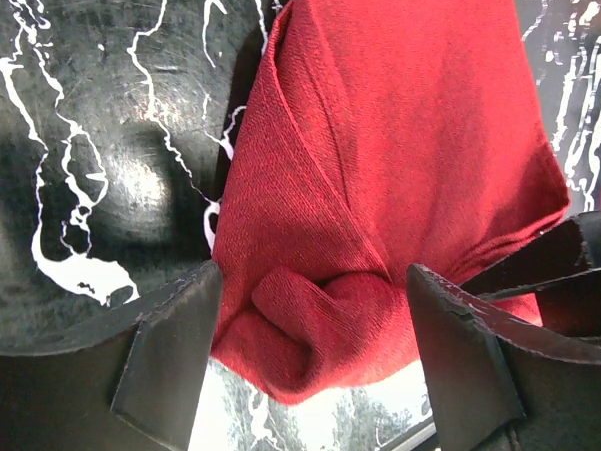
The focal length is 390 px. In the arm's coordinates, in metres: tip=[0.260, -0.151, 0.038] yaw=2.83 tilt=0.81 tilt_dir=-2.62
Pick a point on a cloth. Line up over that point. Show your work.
Cloth: at (392, 148)
Spot straight below the gripper: (293, 259)
Error right in the picture ~ 0.062 m
Error up in the picture ~ 0.041 m
Picture right, in the arm's axes = (cos(yaw), sin(yaw)) = (cos(2.83), sin(2.83)) = (-0.952, 0.307)
Picture up, in the arm's axes = (-sin(yaw), cos(yaw)) = (-0.307, -0.952)
Move = error right * picture right + error up * picture up = 0.062 * (-0.952, 0.307) + 0.041 * (-0.307, -0.952) = (-0.072, -0.020) m
Target = tip + move = (0.260, -0.151) + (-0.072, -0.020) = (0.188, -0.171) m
Length of the move = sqrt((-0.072)**2 + (-0.020)**2) = 0.075 m
Already lined up (within 0.02 m)? 0.075 >= 0.02, so no
